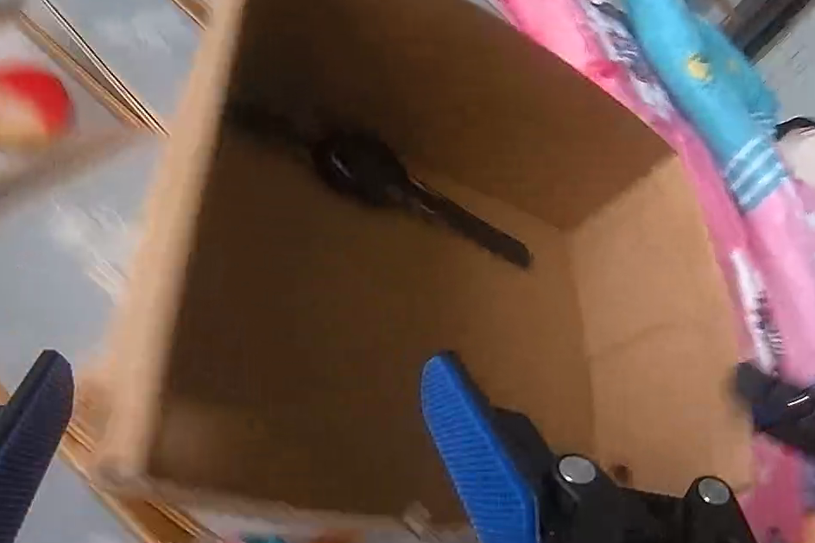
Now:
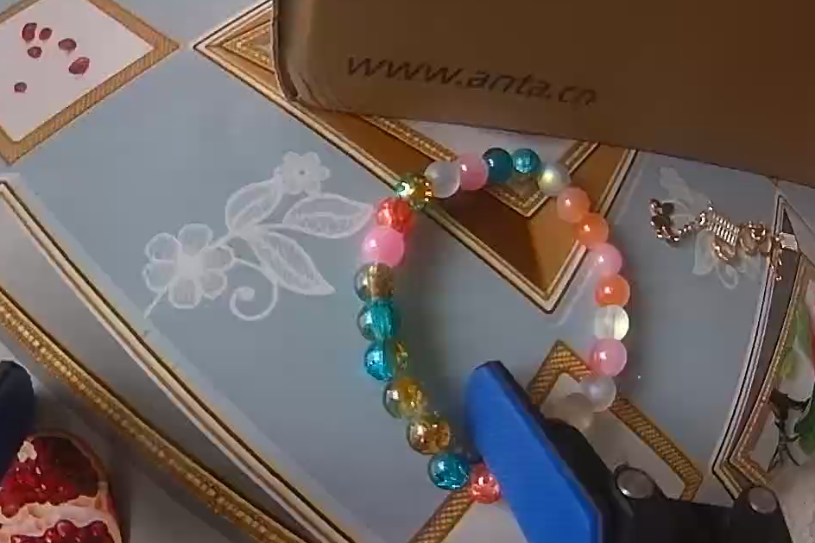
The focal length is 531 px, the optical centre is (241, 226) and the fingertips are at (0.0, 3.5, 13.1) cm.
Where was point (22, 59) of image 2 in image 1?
out of view
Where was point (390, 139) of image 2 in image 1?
[168, 521]
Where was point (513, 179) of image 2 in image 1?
out of view
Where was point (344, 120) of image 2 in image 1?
[137, 502]
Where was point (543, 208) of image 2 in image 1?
out of view
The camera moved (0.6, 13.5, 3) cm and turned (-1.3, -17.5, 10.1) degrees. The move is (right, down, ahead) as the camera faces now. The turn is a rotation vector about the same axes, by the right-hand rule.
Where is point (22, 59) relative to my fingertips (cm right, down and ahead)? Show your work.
In image 1: out of view, so can't triangulate
Depth by eye ≈ 16.8 cm
Right of the camera ≈ -7.6 cm
Down from the camera ≈ -5.8 cm
Offset = (right, down, depth) - fingertips = (-7.6, -5.8, 16.8) - (0.0, 3.5, 13.1) = (-7.6, -9.3, 3.7) cm
Between the fingers? no
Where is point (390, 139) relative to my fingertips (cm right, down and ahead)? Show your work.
In image 1: (168, 521)
Lens distortion: too large to triangulate
Depth by eye ≈ 15.1 cm
Right of the camera ≈ 4.4 cm
Down from the camera ≈ -2.6 cm
Offset = (right, down, depth) - fingertips = (4.4, -2.6, 15.1) - (0.0, 3.5, 13.1) = (4.4, -6.1, 2.0) cm
Between the fingers? no
